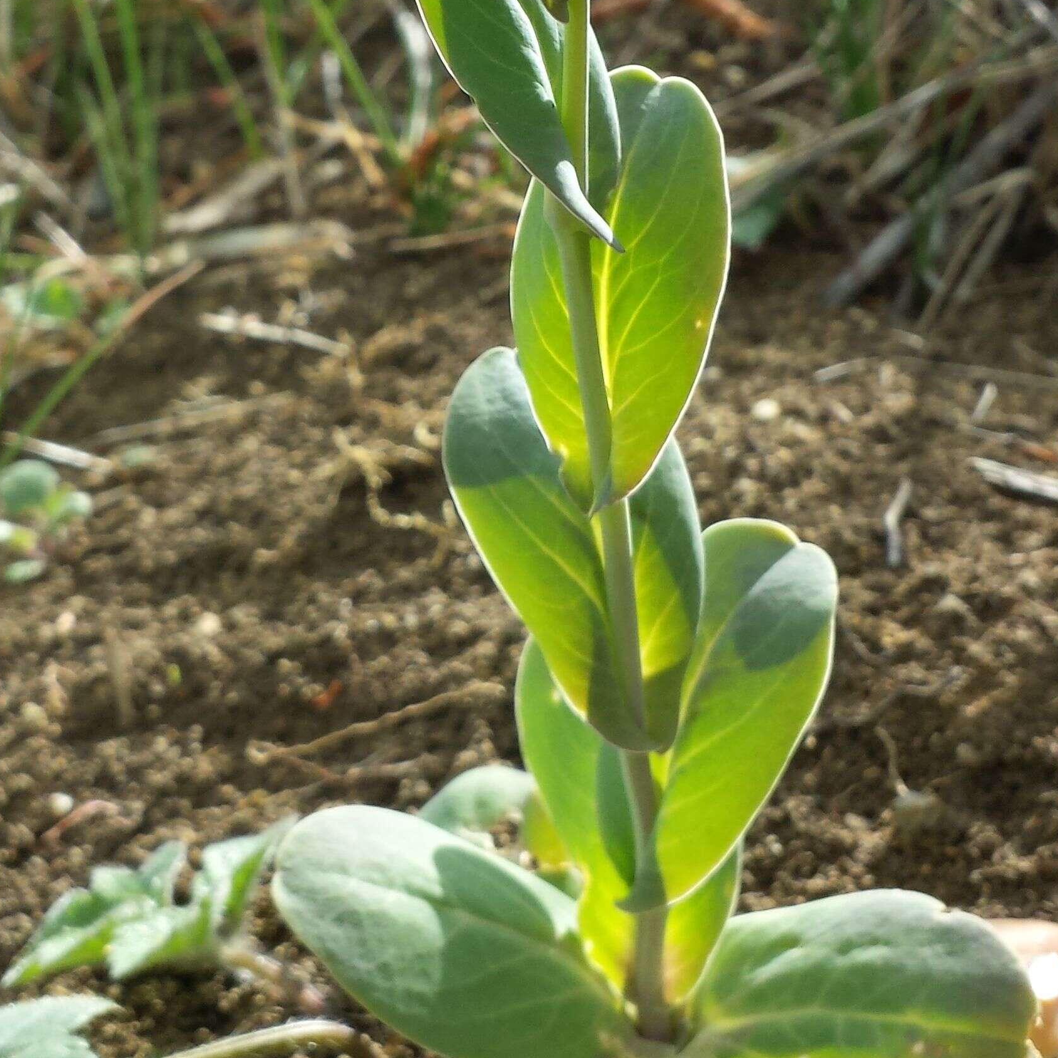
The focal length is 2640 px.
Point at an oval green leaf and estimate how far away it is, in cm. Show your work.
Pixel: (631, 282)
Edges: (580, 494), (684, 79)
Span in pixels = √((684 - 580)² + (494 - 79)²) = 428 px
Real span ≈ 4.4 cm
Depth = focal length × real span / span in pixels = 2640 × 4.4 / 428 = 27.1 cm
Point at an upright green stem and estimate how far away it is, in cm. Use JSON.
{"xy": [603, 466], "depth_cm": 27.0}
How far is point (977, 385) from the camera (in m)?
0.43
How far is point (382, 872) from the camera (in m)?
0.31
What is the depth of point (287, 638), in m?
0.41
